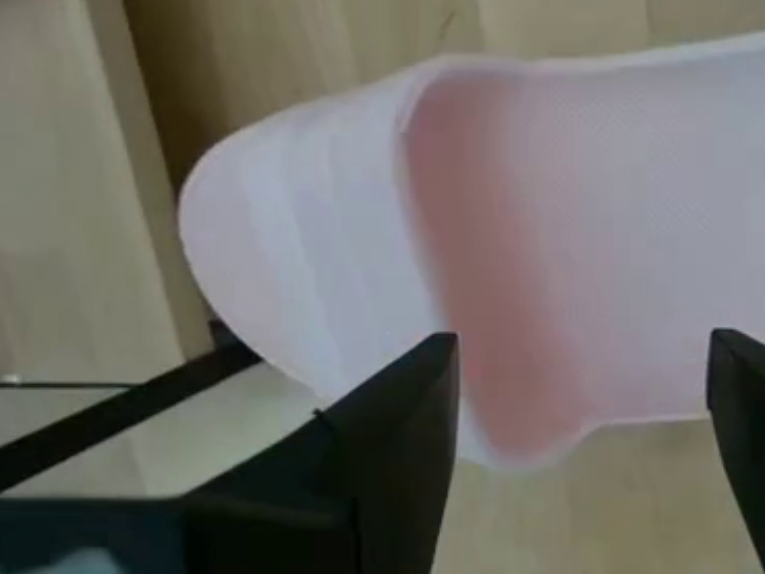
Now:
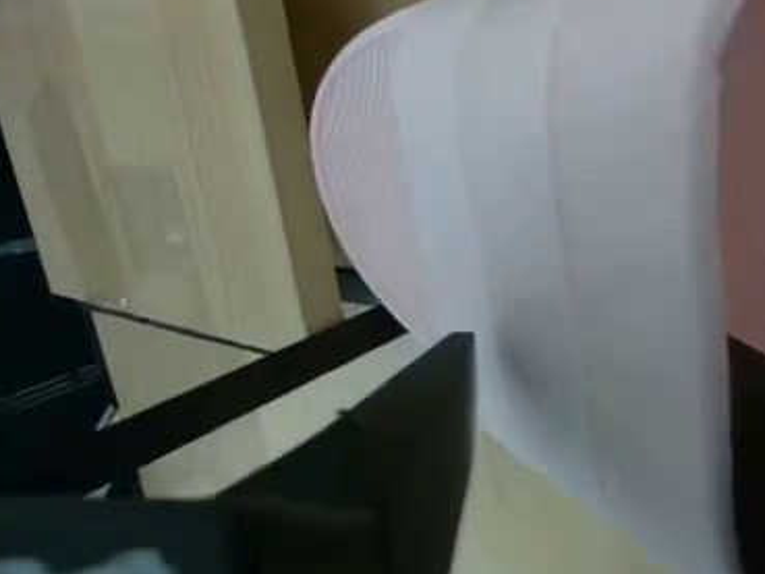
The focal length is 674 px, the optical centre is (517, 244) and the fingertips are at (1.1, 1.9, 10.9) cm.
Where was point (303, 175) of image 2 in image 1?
[174, 247]
